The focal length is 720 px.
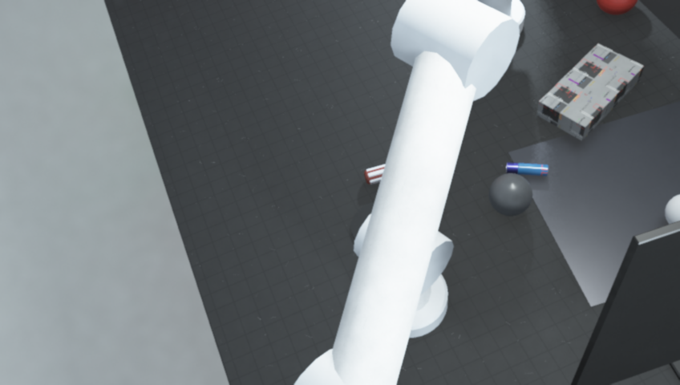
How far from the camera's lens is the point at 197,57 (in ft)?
4.684

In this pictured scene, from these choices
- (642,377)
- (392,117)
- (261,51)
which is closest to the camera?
(642,377)

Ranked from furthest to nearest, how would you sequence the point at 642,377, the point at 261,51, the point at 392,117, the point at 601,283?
the point at 261,51 > the point at 392,117 > the point at 601,283 > the point at 642,377

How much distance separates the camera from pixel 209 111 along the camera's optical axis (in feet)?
4.398

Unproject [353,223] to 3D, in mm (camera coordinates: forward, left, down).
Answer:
(1159, -21, 50)

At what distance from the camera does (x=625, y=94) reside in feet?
4.057

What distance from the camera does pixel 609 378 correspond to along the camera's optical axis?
822 mm

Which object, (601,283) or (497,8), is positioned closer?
(601,283)

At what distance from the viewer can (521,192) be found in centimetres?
108.8

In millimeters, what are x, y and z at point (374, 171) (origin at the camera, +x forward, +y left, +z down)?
(1187, -58, -35)

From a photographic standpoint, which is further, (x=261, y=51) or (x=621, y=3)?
(x=261, y=51)

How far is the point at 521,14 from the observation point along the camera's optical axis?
4.391ft

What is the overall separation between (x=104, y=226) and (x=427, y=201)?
179.8 centimetres

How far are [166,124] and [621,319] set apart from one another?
3.016 feet

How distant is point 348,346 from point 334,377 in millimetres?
30

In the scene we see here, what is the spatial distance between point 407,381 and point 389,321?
0.375m

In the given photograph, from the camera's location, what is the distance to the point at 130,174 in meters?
2.381

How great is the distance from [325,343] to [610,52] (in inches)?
27.91

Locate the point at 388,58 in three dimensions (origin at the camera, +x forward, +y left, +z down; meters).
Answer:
(1.364, -0.092, -0.256)

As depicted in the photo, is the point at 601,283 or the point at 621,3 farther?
the point at 621,3

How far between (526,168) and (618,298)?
0.554 metres

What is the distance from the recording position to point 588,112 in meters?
1.185

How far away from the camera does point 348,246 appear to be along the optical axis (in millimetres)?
1140
